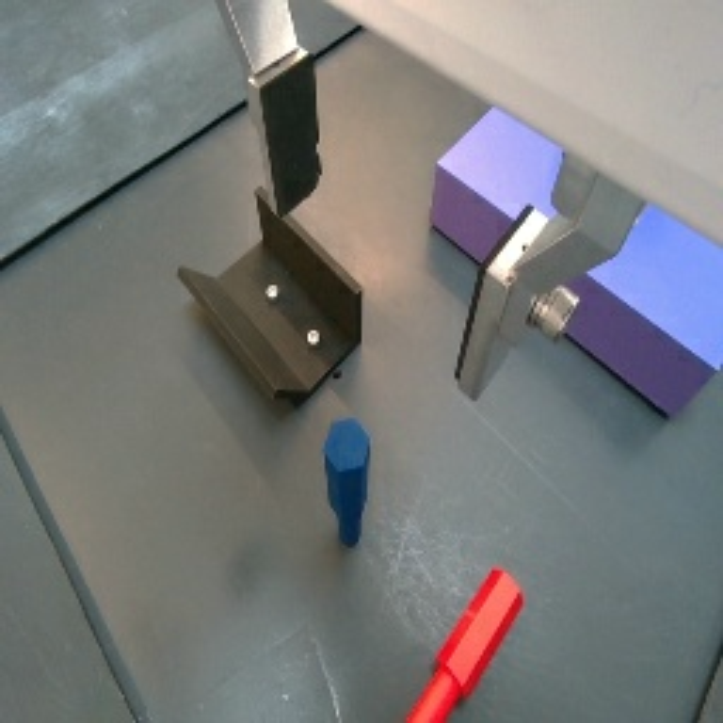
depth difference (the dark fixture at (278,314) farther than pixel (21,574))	106 mm.
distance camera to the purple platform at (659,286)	314 mm.
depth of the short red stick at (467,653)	243 mm.
